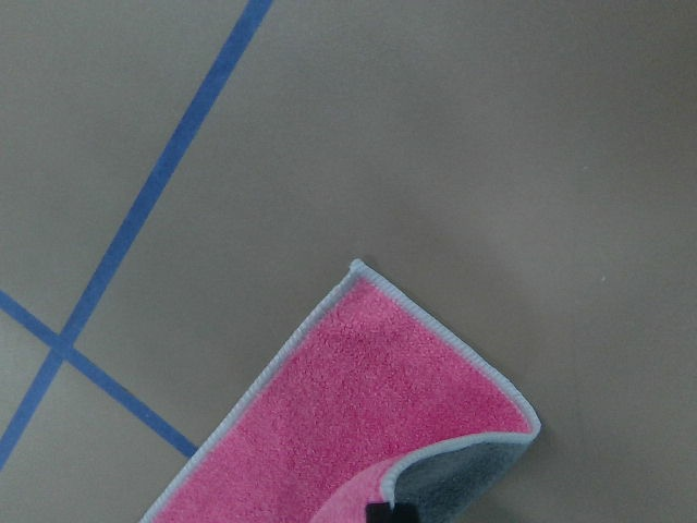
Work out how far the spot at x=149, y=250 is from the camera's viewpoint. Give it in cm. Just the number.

26.9

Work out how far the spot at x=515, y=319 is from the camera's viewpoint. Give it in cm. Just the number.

23.9

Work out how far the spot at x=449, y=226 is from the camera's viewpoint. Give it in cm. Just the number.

23.7

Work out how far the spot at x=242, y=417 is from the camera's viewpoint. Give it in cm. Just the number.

27.5

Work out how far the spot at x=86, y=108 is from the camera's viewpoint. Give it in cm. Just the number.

26.2

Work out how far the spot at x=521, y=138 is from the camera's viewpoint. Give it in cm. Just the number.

22.4

